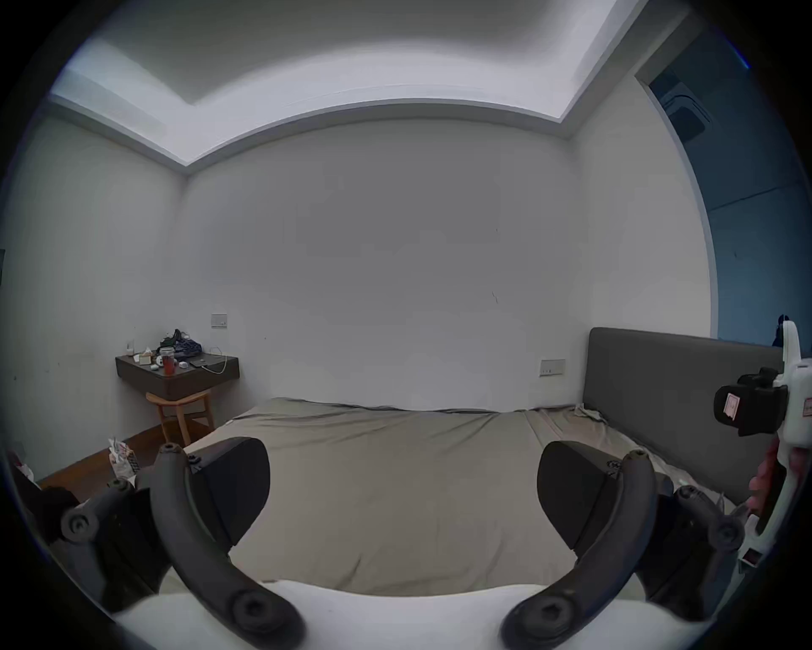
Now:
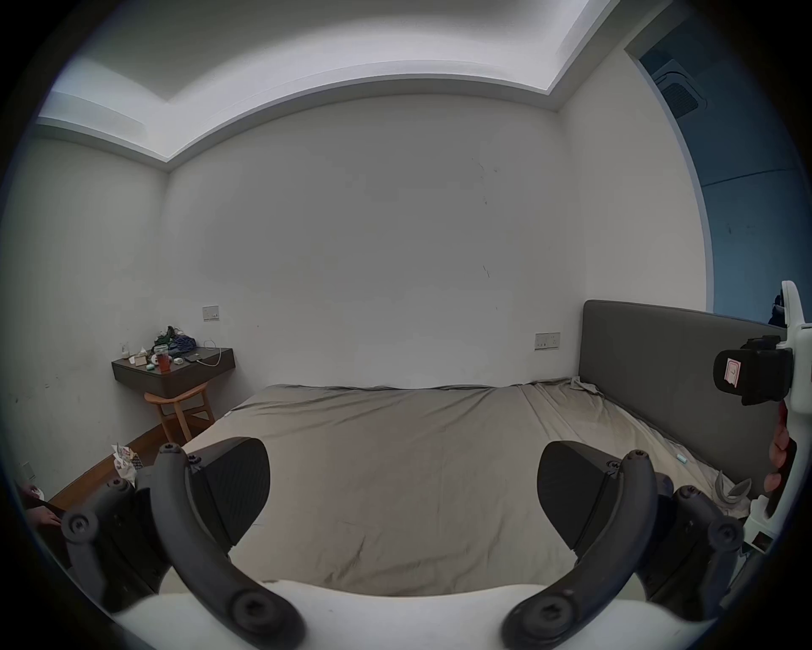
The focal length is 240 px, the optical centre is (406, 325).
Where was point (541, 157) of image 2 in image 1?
[552, 184]
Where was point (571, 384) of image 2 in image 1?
[575, 411]
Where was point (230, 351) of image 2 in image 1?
[235, 360]
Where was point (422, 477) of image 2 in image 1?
[423, 498]
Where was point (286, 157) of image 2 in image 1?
[303, 173]
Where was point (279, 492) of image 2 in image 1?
[280, 502]
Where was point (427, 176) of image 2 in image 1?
[440, 200]
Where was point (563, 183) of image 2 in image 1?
[572, 211]
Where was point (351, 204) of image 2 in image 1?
[365, 224]
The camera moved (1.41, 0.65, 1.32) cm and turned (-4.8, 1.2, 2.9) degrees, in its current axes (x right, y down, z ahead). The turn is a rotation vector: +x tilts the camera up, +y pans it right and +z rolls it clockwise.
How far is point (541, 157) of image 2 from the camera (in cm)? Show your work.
Same point in image 1: (552, 184)
Lens distortion: too large to triangulate
Depth: about 109.7 cm
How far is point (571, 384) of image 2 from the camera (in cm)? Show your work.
Same point in image 1: (575, 411)
Lens distortion: too large to triangulate
Depth: about 118.7 cm
